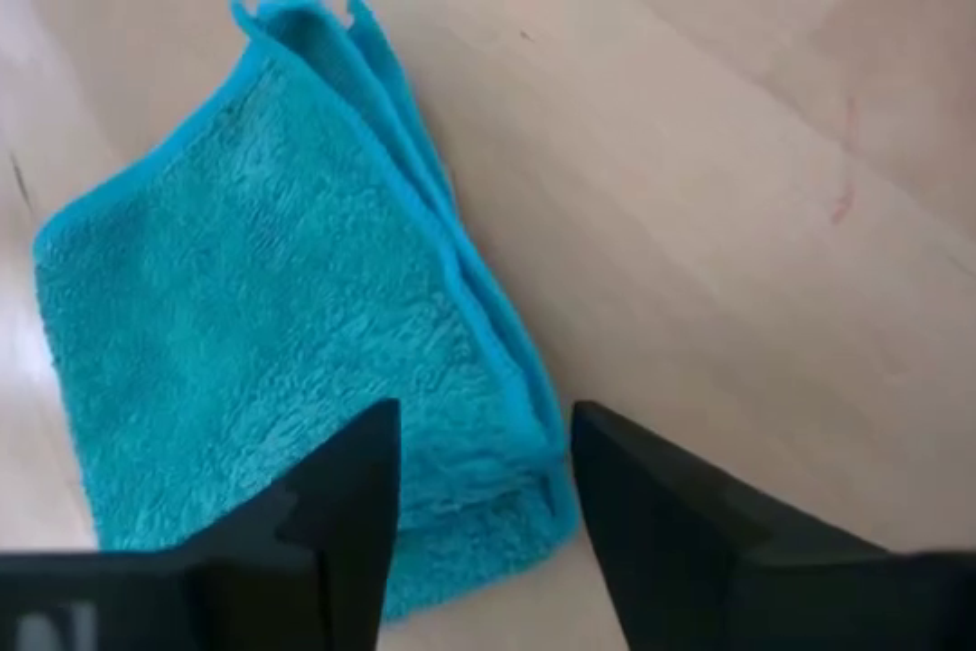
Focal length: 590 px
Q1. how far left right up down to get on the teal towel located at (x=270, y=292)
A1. Left 5.7cm / up 0.9cm

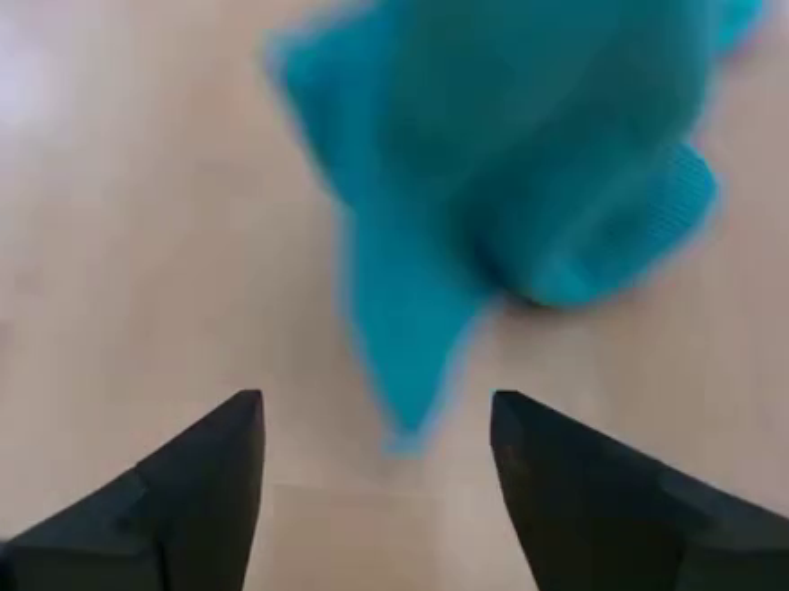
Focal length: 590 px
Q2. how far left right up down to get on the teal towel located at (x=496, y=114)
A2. Right 2.2cm / up 5.4cm

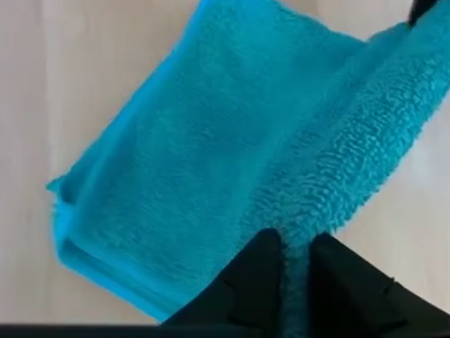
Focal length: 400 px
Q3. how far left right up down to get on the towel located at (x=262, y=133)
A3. Left 0.8cm / up 1.1cm

